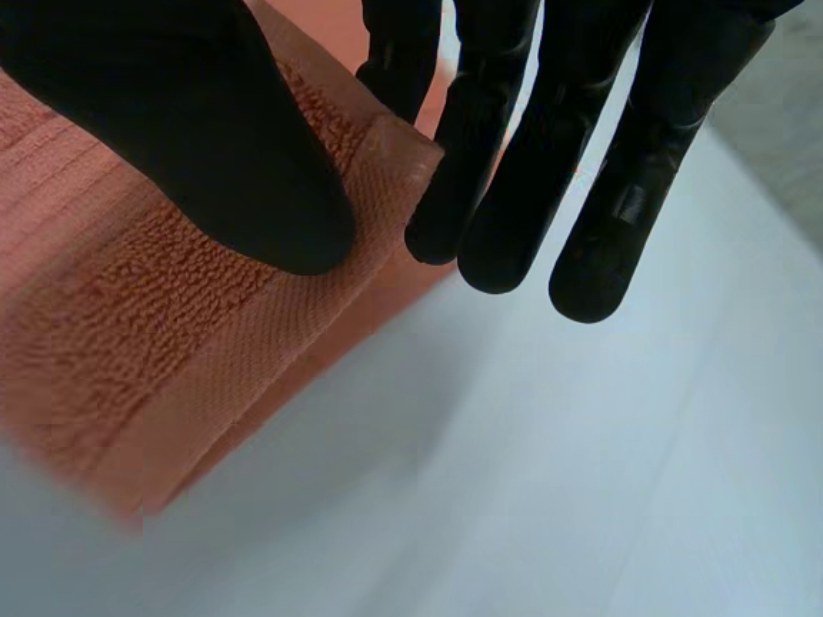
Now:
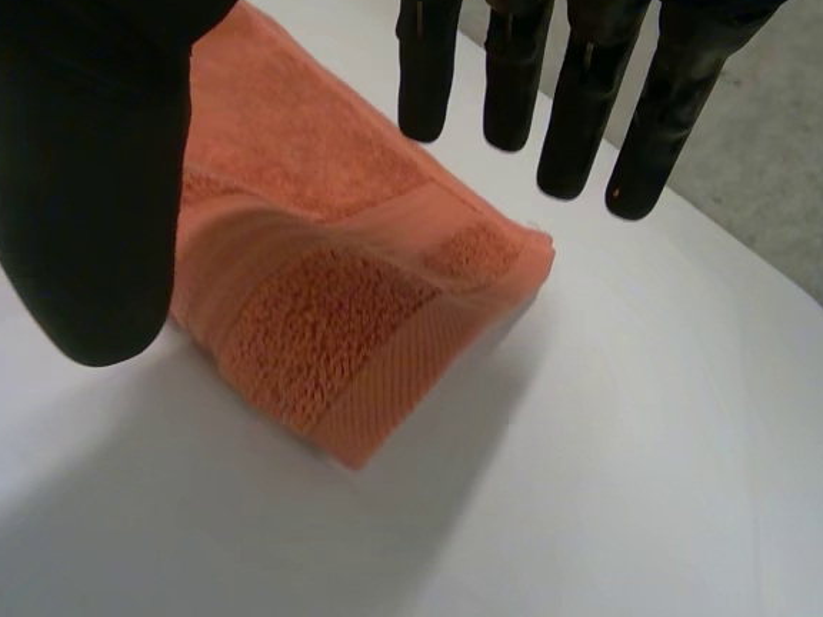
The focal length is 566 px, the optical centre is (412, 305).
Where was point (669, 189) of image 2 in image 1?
[722, 138]
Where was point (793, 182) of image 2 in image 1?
out of view
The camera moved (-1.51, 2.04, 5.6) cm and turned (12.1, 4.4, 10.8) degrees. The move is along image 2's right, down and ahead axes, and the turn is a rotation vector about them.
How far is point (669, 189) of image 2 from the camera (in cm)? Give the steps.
Match in image 1: (722, 138)
Lens distortion: small
With the camera's turn undone = (722, 138) rotated by (-12.1, -4.4, -10.8) degrees = (633, 219)
Disparity in x = 633 - 669 = -36 px
Pixels from centre = 633 - 412 = 221 px
Depth = (focal length * move right - pixels from centre * move ahead) / disparity = (566 * (-1.51) - 221 * 5.6) / (-36) = (-854.66 - 1237.6) / (-36) = -2092.26 / (-36) = 58.1 cm
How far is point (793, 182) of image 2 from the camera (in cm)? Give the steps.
Match in image 1: out of view, so can't triangulate
Estimated depth ≈ 53.8 cm
